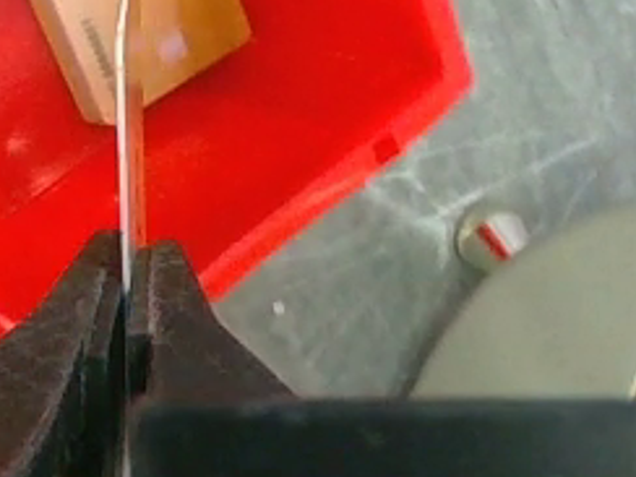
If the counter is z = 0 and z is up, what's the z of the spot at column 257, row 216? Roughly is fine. 0.07 meters.
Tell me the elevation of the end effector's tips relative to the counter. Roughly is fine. 0.13 meters.
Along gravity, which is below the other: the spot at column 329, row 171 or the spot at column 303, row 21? The spot at column 303, row 21.
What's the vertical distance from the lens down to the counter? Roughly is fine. 0.25 meters.
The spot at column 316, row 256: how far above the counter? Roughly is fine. 0.00 meters.
